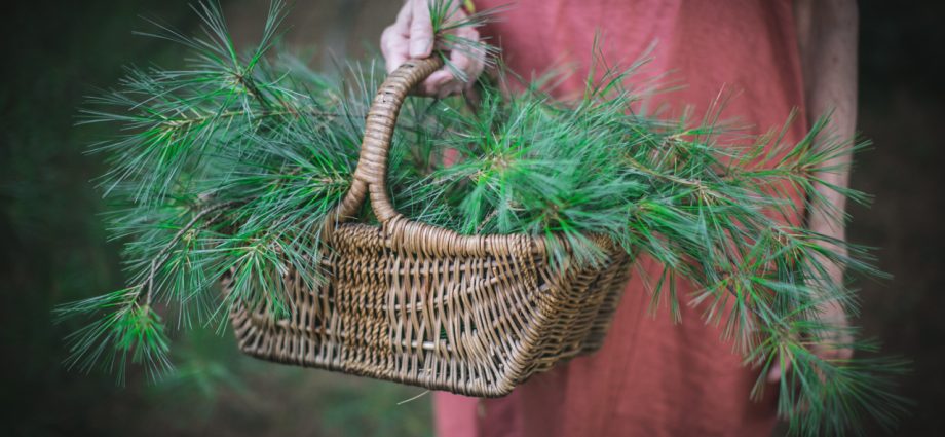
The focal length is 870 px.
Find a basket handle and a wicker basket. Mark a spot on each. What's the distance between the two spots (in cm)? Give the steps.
Basket handle: pixel (381, 141), depth ≈ 84.8 cm
Wicker basket: pixel (430, 290), depth ≈ 84.4 cm
Offset across the image ≈ 15.2 cm
Depth offset = 84.8 - 84.4 = 0.4 cm
Total distance = sqrt(offset across the image^2 + depth offset^2) = sqrt(15.2^2 + 0.4^2) = 15.2 cm
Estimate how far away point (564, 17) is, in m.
1.069
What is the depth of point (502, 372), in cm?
82.7
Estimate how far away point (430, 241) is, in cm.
81.3
